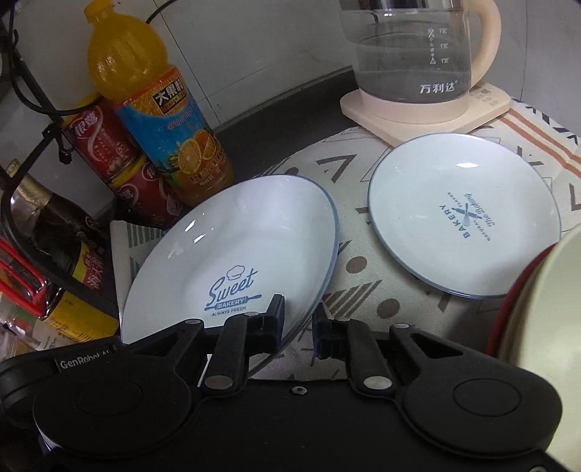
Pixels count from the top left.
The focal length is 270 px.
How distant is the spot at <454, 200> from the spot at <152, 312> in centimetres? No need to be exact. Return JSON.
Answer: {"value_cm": 27}
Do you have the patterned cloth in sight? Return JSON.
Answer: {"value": true}
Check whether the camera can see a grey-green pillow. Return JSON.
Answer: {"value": false}
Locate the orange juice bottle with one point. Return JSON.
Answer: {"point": [160, 120]}
